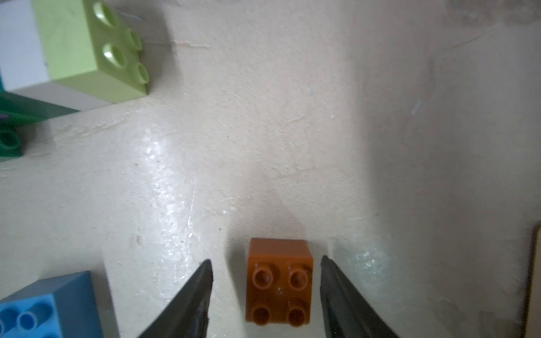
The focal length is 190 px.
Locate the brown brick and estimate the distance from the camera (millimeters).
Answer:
(279, 280), 90 millimeters

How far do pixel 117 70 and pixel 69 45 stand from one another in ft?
0.051

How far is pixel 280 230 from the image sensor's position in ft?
0.363

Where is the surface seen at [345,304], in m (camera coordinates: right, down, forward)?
(0.030, 0.049, 0.072)

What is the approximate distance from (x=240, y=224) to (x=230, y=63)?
8.6cm

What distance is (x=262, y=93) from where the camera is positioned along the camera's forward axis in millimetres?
108

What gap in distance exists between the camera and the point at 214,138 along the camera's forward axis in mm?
109

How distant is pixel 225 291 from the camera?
4.38 inches

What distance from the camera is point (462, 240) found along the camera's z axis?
0.369 ft

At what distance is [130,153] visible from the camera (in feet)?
0.355

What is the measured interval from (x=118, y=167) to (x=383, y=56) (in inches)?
6.41

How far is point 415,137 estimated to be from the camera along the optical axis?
110 millimetres

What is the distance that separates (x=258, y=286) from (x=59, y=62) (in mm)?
119

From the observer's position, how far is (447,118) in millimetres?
110

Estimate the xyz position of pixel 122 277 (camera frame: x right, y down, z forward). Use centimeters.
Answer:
(-8.4, 6.0, 11.0)
